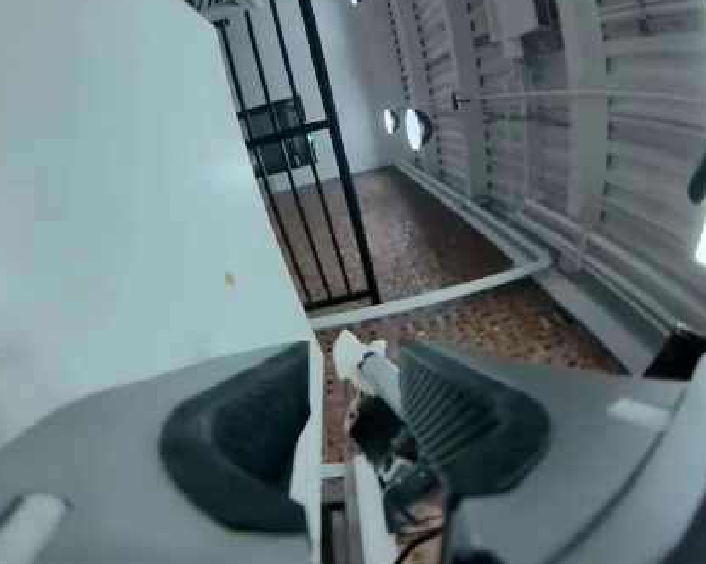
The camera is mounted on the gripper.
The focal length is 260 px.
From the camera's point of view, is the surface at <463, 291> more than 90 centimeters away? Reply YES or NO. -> YES
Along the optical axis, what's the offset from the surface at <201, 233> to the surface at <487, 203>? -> About 295 centimeters.
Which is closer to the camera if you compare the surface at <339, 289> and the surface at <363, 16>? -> The closer one is the surface at <339, 289>.
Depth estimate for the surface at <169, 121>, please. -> Somewhere near 20 centimeters.
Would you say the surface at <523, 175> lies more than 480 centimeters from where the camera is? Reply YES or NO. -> NO
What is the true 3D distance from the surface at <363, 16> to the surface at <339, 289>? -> Estimated: 494 centimeters.
